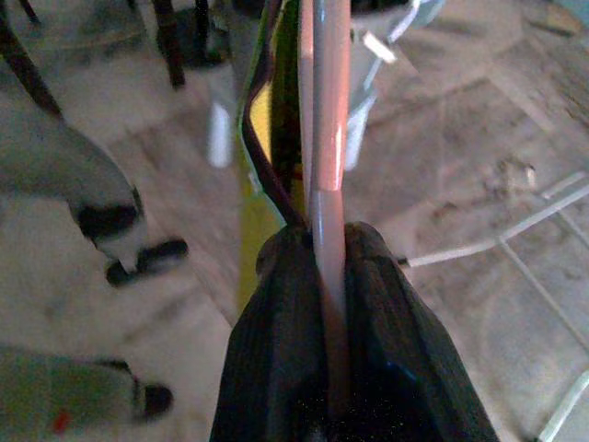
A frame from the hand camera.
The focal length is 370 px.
Question: In this picture, how far from the camera is point <514, 211>?
A: 3148 millimeters B: 5397 millimeters C: 1071 millimeters D: 1836 millimeters
Answer: C: 1071 millimeters

Question: Of point <153, 282> and point <413, 165>, which one is farther from the camera?
A: point <153, 282> B: point <413, 165>
Answer: B: point <413, 165>

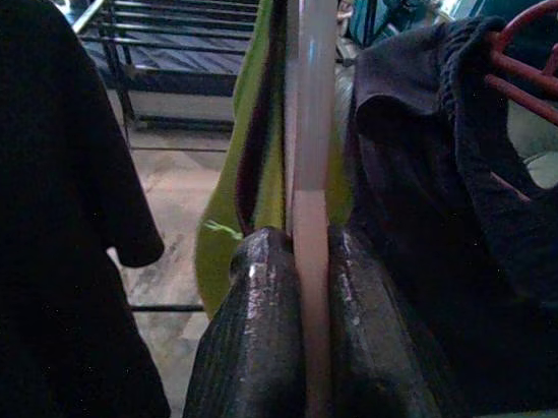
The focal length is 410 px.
Question: In this picture, how far from the camera is point <284, 318>?
A: 39 millimeters B: 16 millimeters C: 25 millimeters D: 63 millimeters
Answer: D: 63 millimeters

Question: Of point <276, 172> and point <166, 337>, which one is farther from the camera?
A: point <166, 337> B: point <276, 172>
Answer: A: point <166, 337>

